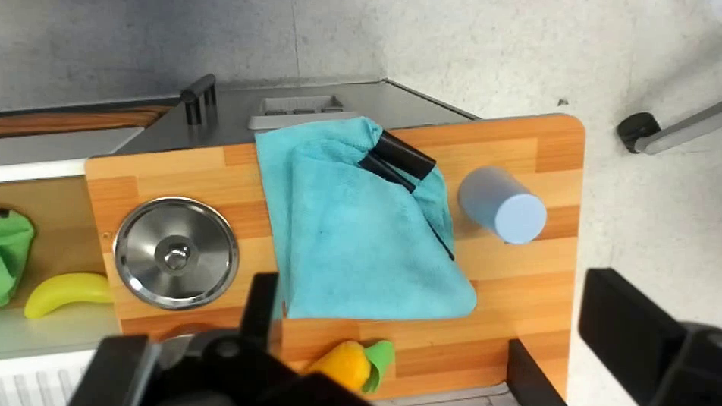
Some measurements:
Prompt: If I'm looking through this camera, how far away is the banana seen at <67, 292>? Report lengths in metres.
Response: 0.522 m

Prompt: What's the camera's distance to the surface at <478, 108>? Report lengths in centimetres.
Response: 102.1 cm

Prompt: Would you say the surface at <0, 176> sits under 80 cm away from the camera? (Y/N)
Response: Y

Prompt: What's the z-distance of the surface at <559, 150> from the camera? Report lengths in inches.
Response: 17.6 in

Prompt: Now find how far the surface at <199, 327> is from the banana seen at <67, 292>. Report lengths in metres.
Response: 0.160 m

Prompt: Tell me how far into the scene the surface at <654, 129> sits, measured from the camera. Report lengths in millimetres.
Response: 1044 mm

